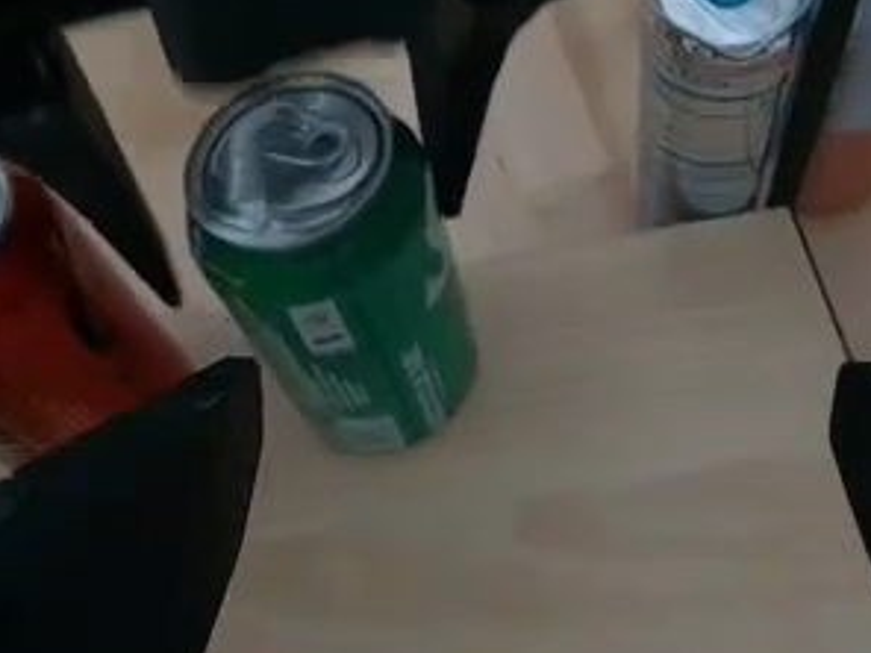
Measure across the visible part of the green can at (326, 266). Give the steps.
Real size: about 6.0 cm
Edge pixels: (221, 297), (444, 233)
Size in the image = sqrt((444 - 221)^2 + (297 - 233)^2) = 232 px
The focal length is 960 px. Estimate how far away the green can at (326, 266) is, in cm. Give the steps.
Distance from the camera = focal length * real size / size in the image = 960 * 6.0 / 232 = 24.8 cm
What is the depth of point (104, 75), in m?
0.51
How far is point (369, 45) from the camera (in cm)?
16.8
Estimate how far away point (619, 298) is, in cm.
34.2
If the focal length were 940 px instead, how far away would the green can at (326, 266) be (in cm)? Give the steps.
Distance from the camera = focal length * real size / size in the image = 940 * 6.0 / 232 = 24.3 cm
